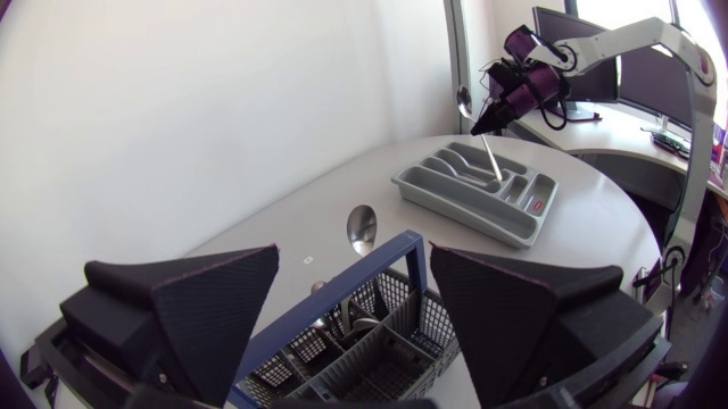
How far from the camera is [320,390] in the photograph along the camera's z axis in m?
0.195

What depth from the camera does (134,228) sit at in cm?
45.7

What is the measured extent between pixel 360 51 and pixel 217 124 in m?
0.521

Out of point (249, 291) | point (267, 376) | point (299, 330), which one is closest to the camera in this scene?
point (249, 291)

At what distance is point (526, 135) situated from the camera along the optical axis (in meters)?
0.995

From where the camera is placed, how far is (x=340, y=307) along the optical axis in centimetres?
28.3

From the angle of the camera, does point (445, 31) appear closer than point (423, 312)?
No

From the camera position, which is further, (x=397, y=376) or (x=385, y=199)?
(x=385, y=199)

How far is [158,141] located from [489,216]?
0.768 m

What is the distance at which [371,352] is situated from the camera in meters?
0.240

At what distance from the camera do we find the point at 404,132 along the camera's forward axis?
3.480ft

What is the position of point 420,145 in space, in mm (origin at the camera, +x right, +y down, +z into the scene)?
(238, -140, 889)

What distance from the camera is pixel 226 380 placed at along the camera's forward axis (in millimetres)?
63

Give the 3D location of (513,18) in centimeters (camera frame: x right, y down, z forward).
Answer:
(128.1, -133.4, 144.2)

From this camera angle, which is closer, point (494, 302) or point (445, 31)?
point (494, 302)

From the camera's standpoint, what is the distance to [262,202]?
2.317ft

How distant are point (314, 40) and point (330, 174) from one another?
1.373ft

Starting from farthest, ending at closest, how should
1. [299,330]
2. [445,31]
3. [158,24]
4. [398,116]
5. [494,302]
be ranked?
[445,31] > [398,116] > [158,24] > [299,330] > [494,302]

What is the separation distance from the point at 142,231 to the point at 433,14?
1413mm

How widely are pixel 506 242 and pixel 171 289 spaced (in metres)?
0.513

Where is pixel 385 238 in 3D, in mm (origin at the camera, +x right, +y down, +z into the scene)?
(65, 109, 523)

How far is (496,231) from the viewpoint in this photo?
424 mm

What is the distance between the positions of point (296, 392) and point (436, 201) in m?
0.441
